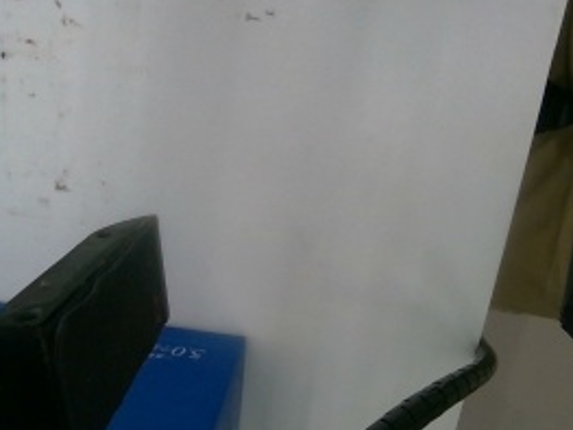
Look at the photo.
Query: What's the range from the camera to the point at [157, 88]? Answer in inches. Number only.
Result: 10.4
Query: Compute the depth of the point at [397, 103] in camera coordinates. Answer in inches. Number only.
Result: 10.0
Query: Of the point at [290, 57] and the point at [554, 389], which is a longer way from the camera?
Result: point at [554, 389]
